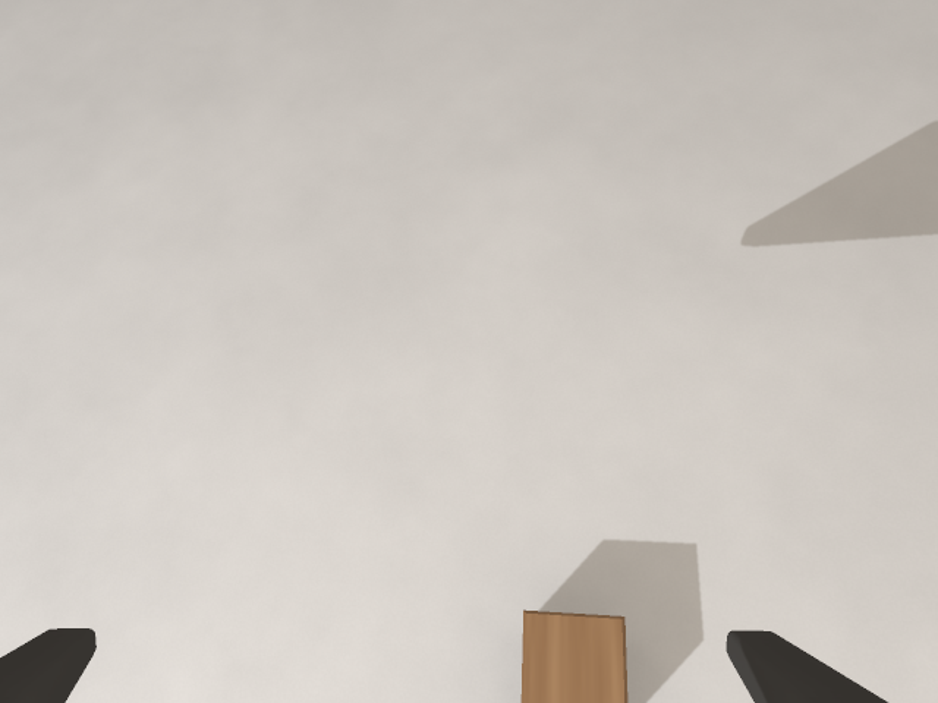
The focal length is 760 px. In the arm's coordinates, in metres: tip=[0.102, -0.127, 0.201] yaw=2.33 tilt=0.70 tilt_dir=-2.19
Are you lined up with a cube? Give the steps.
Cube: at (573, 658)
Where the gripper would land, going straight down: (486, 697)
Gap right in the image ≈ 0.028 m
Gap up in the image ≈ 0.009 m
Image right, in the arm's axes = (cos(yaw), sin(yaw)) = (cos(2.33), sin(2.33)) = (-0.688, 0.725)
Image up, in the arm's axes = (-sin(yaw), cos(yaw)) = (-0.725, -0.688)
Move = gap right · image right + gap up · image up = 0.028 · (-0.688, 0.725) + 0.009 · (-0.725, -0.688) = (-0.026, 0.014) m
Goal = tip + move = (0.102, -0.127) + (-0.026, 0.014) = (0.076, -0.113) m
Distance to move = √((-0.026)² + 0.014²) = 0.030 m
Lined up (within 0.02 m)? 0.030 ≥ 0.02, so no
